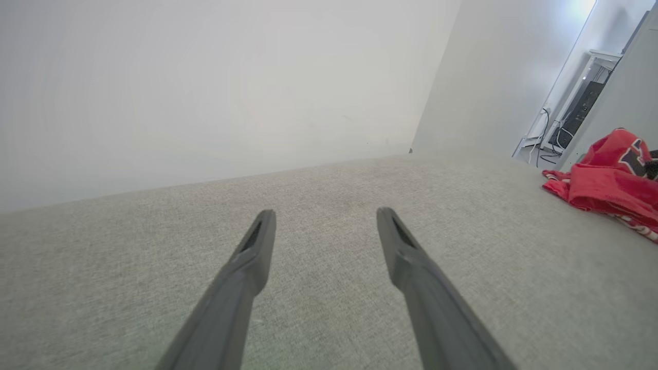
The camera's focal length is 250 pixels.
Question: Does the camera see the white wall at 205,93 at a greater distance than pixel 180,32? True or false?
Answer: true

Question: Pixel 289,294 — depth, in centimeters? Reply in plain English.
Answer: It's 16.3 cm away.

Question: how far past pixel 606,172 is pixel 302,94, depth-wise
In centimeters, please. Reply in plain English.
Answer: Estimated 14.1 cm.

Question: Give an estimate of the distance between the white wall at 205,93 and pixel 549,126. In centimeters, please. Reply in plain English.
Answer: The distance is about 179.2 cm.

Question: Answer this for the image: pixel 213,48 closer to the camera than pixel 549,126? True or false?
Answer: true

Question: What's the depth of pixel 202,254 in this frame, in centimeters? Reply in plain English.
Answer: That's 18.6 cm.

